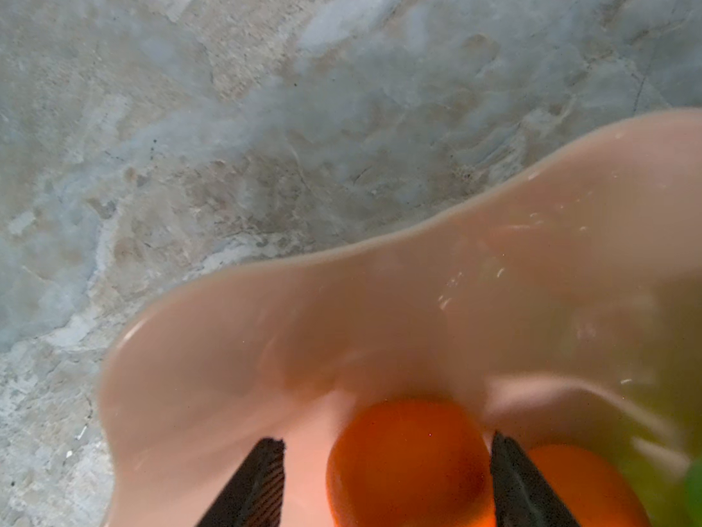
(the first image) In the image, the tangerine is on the right.
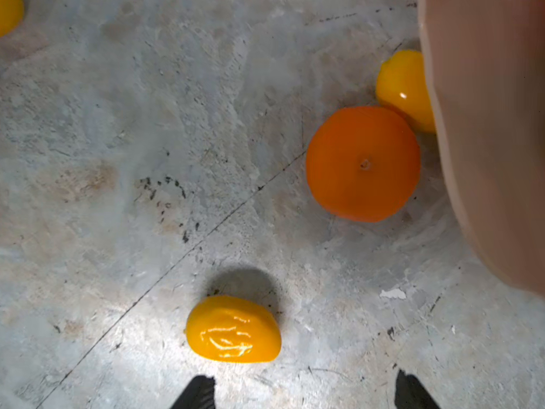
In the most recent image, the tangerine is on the right.
